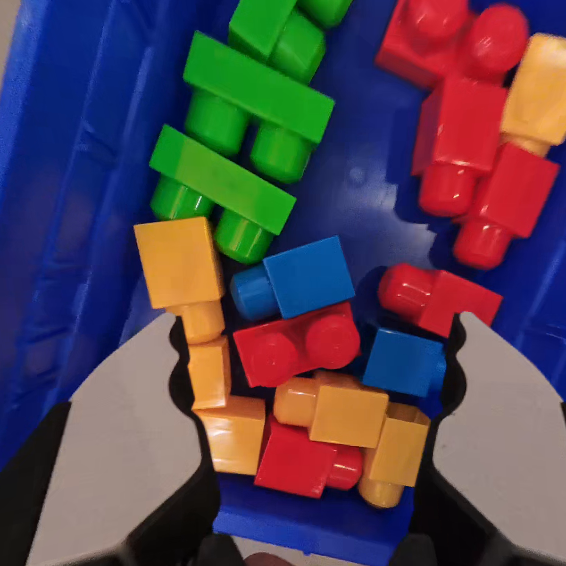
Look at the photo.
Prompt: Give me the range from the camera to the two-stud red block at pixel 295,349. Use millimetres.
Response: 183 millimeters

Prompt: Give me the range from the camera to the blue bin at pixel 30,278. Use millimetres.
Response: 135 millimeters

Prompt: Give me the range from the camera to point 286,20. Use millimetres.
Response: 181 millimeters

